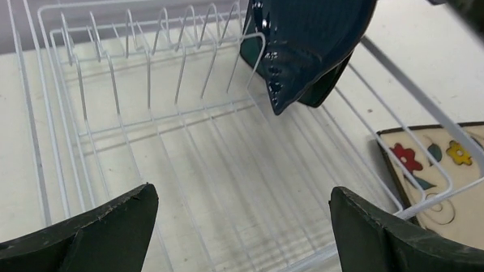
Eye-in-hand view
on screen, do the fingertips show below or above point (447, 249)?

The fingertips appear above point (447, 249) in the photo.

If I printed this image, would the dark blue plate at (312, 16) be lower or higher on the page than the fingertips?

In the image, the dark blue plate at (312, 16) appears higher than the fingertips.

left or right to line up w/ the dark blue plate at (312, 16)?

Pretty sure it's right.

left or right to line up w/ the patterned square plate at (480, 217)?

Pretty sure it's right.

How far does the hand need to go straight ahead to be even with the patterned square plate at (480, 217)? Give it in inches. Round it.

3 inches.

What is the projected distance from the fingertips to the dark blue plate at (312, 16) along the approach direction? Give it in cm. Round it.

About 20 centimeters, forward only.

